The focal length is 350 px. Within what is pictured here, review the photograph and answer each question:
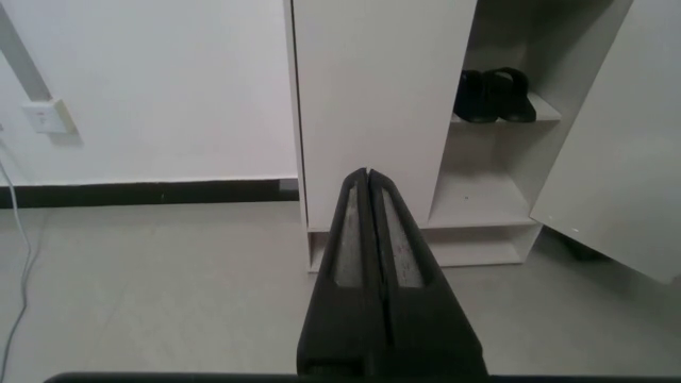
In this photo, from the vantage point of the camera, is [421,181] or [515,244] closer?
[421,181]

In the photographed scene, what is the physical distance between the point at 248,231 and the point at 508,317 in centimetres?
64.6

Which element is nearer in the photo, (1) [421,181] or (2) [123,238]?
(1) [421,181]

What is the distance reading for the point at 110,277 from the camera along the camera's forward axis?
81.3cm

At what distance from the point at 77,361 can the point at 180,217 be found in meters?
0.38

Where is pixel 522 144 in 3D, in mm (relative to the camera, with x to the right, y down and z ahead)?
(421, -120, 795)

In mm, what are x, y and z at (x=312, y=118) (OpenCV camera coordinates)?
(-42, -121, 543)

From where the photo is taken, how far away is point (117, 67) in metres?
0.75

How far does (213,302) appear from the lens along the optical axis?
2.517 feet

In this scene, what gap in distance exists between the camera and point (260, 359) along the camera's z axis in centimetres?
68.9

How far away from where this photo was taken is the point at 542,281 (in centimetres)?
81.6

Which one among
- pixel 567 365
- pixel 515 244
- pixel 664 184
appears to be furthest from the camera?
pixel 515 244

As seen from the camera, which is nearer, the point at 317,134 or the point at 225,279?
the point at 317,134

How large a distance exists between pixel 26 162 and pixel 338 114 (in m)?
0.86

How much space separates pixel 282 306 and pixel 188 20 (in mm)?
626

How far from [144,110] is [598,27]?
0.92 meters

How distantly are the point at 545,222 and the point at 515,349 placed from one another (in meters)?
0.27

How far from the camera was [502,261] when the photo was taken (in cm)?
83.1

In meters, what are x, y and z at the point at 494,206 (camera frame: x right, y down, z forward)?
(0.350, 0.024, 0.786)

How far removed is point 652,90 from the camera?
51.3cm

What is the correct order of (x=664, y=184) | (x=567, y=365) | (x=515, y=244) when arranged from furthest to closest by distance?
1. (x=515, y=244)
2. (x=567, y=365)
3. (x=664, y=184)

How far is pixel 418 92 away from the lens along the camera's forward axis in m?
0.54

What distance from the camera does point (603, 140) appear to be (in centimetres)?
58.5
